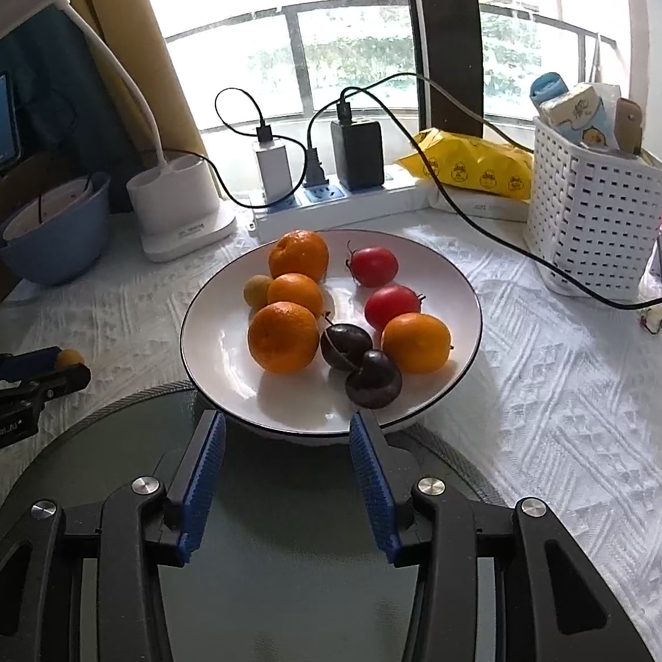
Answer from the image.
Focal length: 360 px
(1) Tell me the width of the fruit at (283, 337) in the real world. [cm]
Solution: 3.8
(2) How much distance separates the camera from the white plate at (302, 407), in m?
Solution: 0.184
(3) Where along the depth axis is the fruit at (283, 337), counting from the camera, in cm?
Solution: 18.1
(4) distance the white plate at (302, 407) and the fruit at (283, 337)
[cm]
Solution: 3.9
